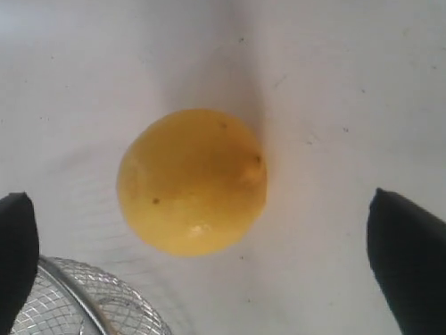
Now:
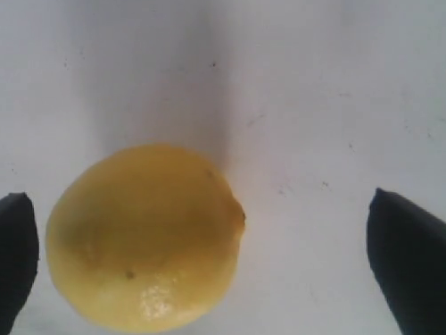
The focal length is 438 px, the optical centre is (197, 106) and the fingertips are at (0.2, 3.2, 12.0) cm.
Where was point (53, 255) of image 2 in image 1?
[120, 195]
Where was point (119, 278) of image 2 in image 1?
[149, 204]
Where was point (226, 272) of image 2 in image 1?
[237, 202]
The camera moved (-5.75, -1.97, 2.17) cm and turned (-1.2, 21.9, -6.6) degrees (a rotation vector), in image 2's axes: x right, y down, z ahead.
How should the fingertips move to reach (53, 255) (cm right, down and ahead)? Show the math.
Match in image 1: (120, 195)
Lens distortion: small
Corrected for the turn = (120, 195) rotated by (1.2, -21.9, 6.6) degrees = (-86, 178)
Shift in x = -86 - 53 = -139 px
Pixels from centre = -86 - 197 = -283 px
Depth = (focal length * move right - pixels from centre * move ahead) / shift = (438 * (-5.75) - (-283) * 2.17) / (-139) = (-2518.5 - (-614.11)) / (-139) = -1904.39 / (-139) = 13.7 cm
Right of the camera = (x - centre x) * depth / focal length = (53 - 197) * 13.7 / 438 = -4.5 cm
Down from the camera = (y - centre y) * depth / focal length = (255 - 106) * 13.7 / 438 = 4.7 cm
Offset = (right, down, depth) - fingertips = (-4.5, 4.7, 13.7) - (0.2, 3.2, 12.0) = (-4.7, 1.5, 1.7) cm
Between the fingers? no
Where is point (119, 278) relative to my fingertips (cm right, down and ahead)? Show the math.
Match in image 1: (149, 204)
Lens distortion: small
Corrected for the turn = (149, 204) rotated by (1.2, -21.9, 6.6) degrees = (-49, 189)
Shift in x = -49 - 119 = -168 px
Pixels from centre = -49 - 197 = -246 px
Depth = (focal length * move right - pixels from centre * move ahead) / shift = (438 * (-5.75) - (-246) * 2.17) / (-168) = (-2518.5 - (-533.82)) / (-168) = -1984.68 / (-168) = 11.8 cm
Right of the camera = (x - centre x) * depth / focal length = (119 - 197) * 11.8 / 438 = -2.1 cm
Down from the camera = (y - centre y) * depth / focal length = (278 - 106) * 11.8 / 438 = 4.6 cm
Offset = (right, down, depth) - fingertips = (-2.1, 4.6, 11.8) - (0.2, 3.2, 12.0) = (-2.3, 1.4, -0.2) cm
Between the fingers? maybe
